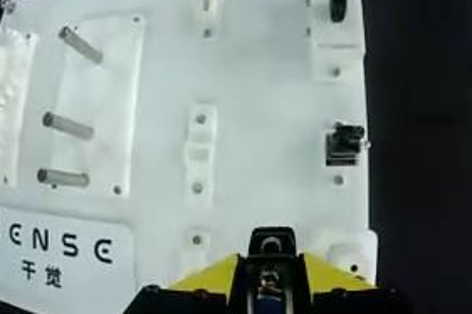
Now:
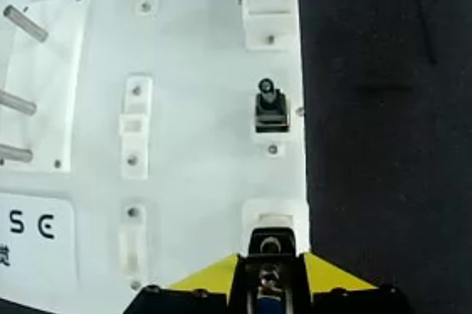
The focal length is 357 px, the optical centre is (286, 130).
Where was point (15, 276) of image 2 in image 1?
[67, 298]
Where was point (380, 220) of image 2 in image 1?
[434, 246]
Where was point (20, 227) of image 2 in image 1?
[74, 250]
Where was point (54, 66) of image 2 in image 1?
[111, 89]
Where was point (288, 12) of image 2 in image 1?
[356, 46]
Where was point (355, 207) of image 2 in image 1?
[412, 234]
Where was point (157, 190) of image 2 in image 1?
[221, 218]
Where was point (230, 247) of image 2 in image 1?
hidden
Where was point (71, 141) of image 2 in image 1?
[131, 167]
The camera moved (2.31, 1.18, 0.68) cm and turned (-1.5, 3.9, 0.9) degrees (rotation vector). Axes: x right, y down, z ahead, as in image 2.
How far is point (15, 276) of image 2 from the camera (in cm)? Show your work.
Match in image 1: (67, 298)
Lens distortion: too large to triangulate
Depth by eye ≈ 16.9 cm
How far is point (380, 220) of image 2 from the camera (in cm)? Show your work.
Match in image 1: (434, 246)
Lens distortion: too large to triangulate
Depth by eye ≈ 19.3 cm
